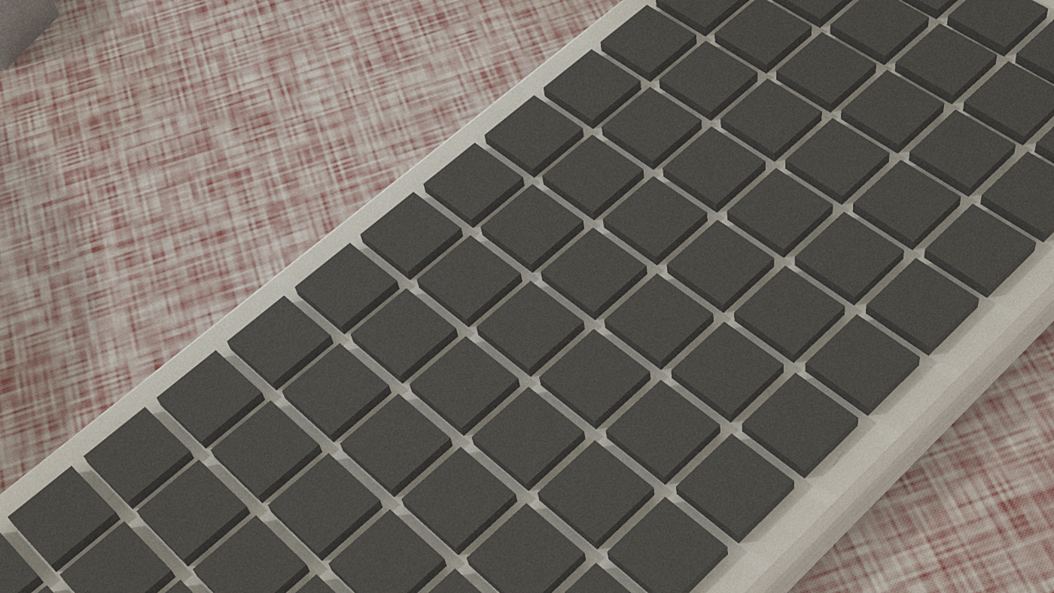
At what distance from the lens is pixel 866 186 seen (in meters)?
0.361

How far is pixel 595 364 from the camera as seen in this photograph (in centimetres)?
33.9

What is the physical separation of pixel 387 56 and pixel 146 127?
6.3cm

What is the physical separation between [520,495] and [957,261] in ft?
0.337

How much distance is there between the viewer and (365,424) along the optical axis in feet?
1.106

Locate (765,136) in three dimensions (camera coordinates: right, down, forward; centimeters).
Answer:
(5.3, -3.6, 36.9)

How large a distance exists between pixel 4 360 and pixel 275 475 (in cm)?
8.6

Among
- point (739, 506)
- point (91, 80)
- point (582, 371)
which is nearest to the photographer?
point (739, 506)

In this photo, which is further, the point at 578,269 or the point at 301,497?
the point at 578,269

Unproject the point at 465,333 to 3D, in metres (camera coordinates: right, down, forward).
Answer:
(-0.013, 0.008, 0.351)

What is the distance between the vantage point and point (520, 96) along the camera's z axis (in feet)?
1.278

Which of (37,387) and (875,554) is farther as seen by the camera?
(37,387)

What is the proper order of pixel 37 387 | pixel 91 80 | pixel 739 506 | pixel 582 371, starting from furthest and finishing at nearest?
1. pixel 91 80
2. pixel 37 387
3. pixel 582 371
4. pixel 739 506

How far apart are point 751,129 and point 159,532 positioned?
0.155 m

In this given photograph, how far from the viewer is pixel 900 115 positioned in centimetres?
36.8

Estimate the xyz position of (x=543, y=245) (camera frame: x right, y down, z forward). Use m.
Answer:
(0.004, -0.011, 0.359)

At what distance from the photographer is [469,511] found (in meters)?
0.322

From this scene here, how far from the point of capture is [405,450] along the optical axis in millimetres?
332

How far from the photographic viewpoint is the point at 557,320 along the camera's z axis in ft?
1.137

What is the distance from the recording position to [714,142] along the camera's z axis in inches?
14.57

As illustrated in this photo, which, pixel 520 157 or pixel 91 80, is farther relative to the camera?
pixel 91 80

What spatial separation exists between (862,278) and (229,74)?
0.576ft

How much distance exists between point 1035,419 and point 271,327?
0.160 metres
